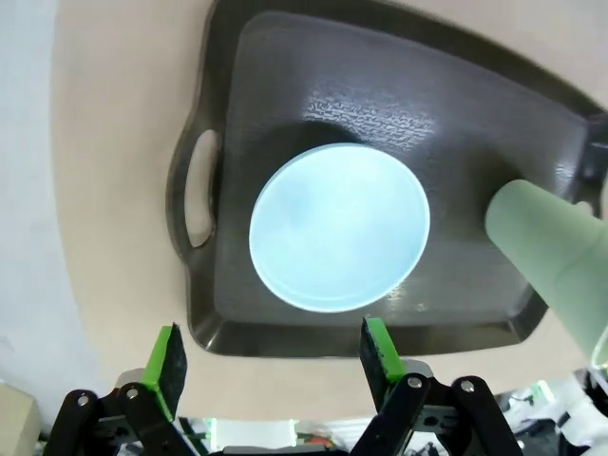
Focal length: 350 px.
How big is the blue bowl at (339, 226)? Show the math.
Real size ~ 11.4 cm
Edge pixels: (249, 228), (429, 228)
Size in pixels = 429 - 249 = 180 px
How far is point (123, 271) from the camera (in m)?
0.264
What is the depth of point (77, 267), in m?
0.257
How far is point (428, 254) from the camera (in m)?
0.292
